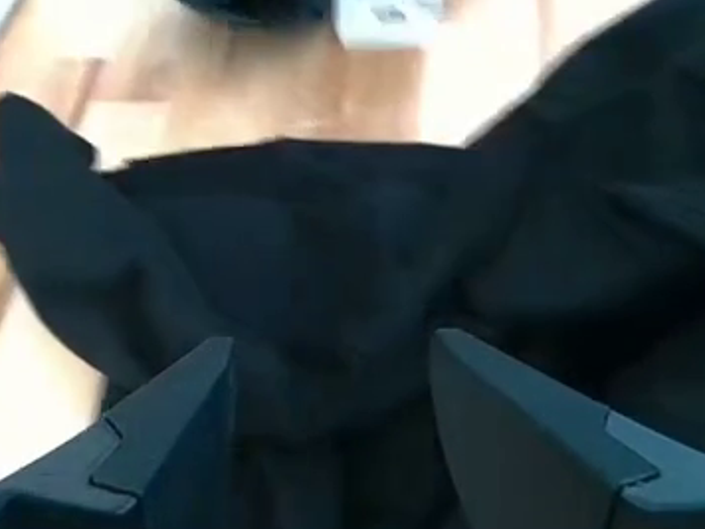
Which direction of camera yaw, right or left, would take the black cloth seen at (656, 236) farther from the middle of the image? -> Left
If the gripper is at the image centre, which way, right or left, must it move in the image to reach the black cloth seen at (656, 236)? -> Right
